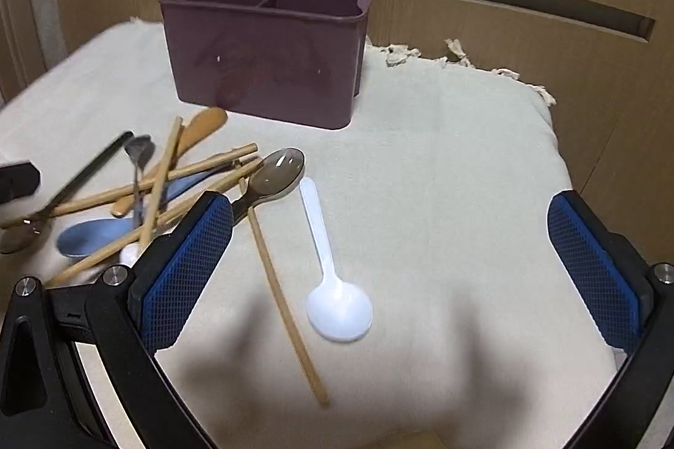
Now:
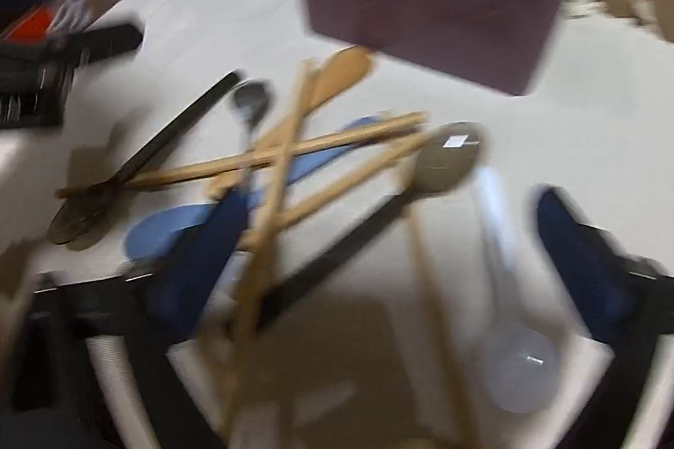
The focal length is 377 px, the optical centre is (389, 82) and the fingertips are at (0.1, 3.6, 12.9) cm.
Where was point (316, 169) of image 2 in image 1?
[184, 191]
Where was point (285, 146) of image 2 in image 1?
[161, 175]
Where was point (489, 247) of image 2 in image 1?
[310, 230]
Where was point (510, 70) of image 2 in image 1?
[326, 111]
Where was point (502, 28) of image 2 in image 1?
[320, 81]
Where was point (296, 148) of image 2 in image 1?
[168, 175]
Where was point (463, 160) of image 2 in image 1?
[287, 174]
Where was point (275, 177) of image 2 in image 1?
[154, 197]
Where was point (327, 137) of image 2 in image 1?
[190, 166]
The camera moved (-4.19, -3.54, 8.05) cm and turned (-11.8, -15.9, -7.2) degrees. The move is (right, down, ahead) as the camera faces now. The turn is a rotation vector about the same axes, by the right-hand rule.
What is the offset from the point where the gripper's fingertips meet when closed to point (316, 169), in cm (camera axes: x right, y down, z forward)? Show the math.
Same point in image 1: (184, 191)
Lens distortion: too large to triangulate
Depth: about 19.0 cm
Right of the camera: about -3.8 cm
Down from the camera: about 4.6 cm
From the fingertips = (right, down, depth) - fingertips = (-3.8, 4.6, 19.0) - (0.1, 3.6, 12.9) = (-3.9, 1.0, 6.1) cm
Between the fingers? no
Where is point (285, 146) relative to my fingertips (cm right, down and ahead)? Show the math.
Same point in image 1: (161, 175)
Lens distortion: too large to triangulate
Depth: about 19.1 cm
Right of the camera: about -5.5 cm
Down from the camera: about 3.4 cm
From the fingertips = (right, down, depth) - fingertips = (-5.5, 3.4, 19.1) - (0.1, 3.6, 12.9) = (-5.6, -0.2, 6.2) cm
Between the fingers? no
